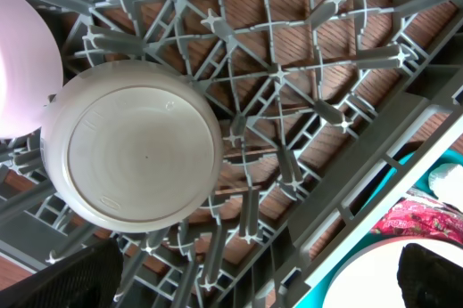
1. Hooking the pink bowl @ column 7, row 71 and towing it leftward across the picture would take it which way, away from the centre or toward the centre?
Away from the centre
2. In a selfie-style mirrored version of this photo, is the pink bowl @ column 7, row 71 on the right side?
Yes
